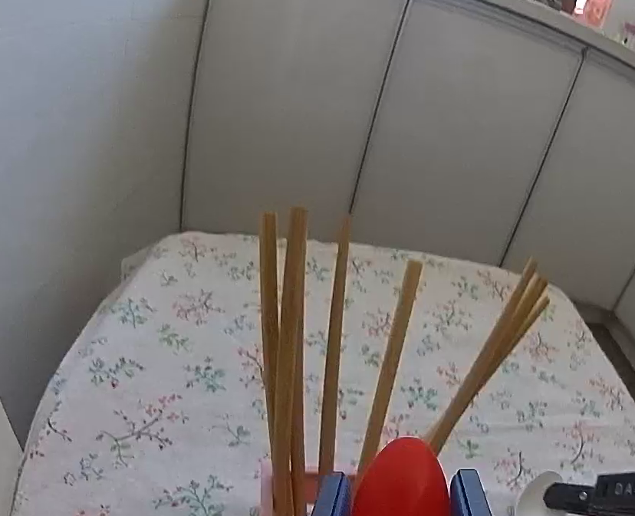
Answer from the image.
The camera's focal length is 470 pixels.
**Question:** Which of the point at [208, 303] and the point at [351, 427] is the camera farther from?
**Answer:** The point at [208, 303].

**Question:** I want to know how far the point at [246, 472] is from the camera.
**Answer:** About 32.1 cm.

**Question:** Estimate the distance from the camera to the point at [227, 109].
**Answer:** About 100.0 cm.

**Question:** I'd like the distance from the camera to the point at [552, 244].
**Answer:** About 110.4 cm.

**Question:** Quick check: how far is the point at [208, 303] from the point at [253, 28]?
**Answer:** About 67.8 cm.

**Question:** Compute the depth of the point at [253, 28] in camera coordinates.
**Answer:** About 91.4 cm.

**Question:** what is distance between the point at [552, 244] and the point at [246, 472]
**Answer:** About 103.8 cm.

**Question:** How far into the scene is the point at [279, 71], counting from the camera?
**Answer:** About 95.6 cm.

